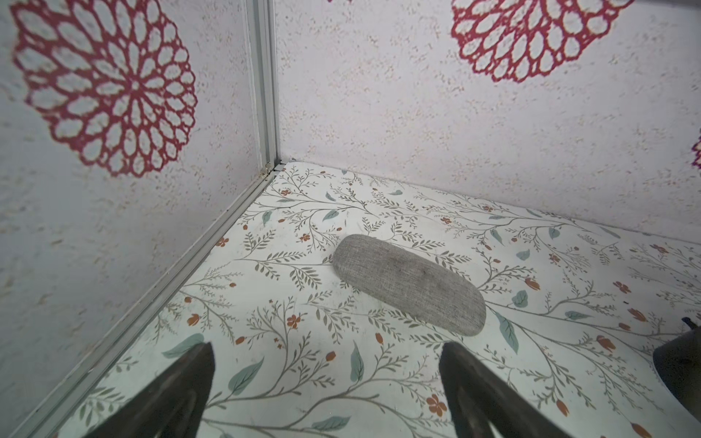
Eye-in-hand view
Tell me the width of the grey fabric case at pixel (398, 277) in the real world. roughly 0.057 meters
The grey fabric case at pixel (398, 277) — depth? Estimated at 0.245 meters.
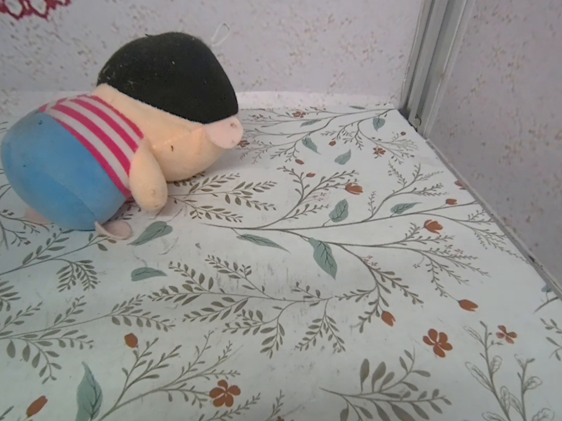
The striped plush doll at pixel (100, 148) — depth? Estimated at 0.234 meters.
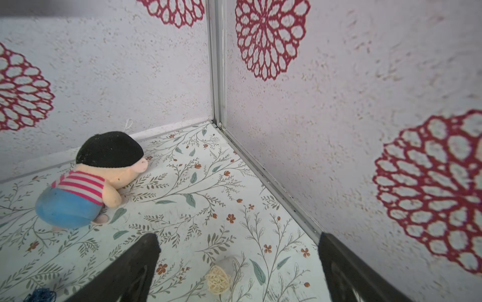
The striped plush doll at pixel (111, 161) — depth? Estimated at 0.304 meters.
